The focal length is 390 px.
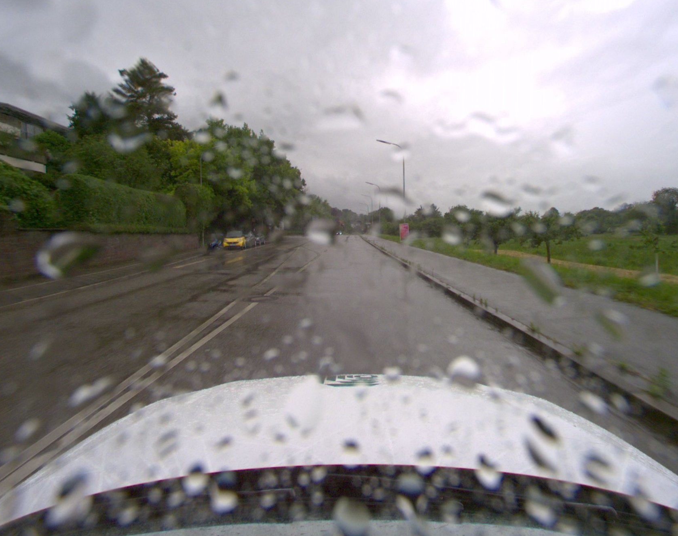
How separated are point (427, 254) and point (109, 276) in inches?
525

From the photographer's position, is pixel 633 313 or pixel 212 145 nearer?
pixel 633 313

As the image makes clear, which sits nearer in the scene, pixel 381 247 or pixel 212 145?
pixel 381 247

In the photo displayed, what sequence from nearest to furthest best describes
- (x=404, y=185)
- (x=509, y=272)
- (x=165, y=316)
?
(x=165, y=316)
(x=509, y=272)
(x=404, y=185)

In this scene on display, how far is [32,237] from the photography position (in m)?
12.4

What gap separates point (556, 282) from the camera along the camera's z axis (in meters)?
8.85

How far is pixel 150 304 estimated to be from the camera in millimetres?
8223

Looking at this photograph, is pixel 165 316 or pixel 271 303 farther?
pixel 271 303

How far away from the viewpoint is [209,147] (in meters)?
35.4

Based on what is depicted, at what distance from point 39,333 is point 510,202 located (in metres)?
45.3

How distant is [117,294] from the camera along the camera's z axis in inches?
378

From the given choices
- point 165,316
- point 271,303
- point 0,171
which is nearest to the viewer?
point 165,316

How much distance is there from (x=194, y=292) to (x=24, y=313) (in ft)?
10.7

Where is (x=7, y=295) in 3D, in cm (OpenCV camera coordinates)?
(-747, 58, 897)

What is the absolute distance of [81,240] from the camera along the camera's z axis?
15.4 metres

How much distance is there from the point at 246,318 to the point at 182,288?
14.3ft

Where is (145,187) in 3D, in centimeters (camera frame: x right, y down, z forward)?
(-1308, -540, 2611)

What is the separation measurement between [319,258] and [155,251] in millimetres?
10377

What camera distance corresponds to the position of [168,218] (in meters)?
24.3

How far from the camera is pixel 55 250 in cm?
1348

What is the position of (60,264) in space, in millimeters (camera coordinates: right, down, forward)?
(-9732, -144, 13757)

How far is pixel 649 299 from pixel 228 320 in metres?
6.89

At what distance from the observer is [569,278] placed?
8846 mm
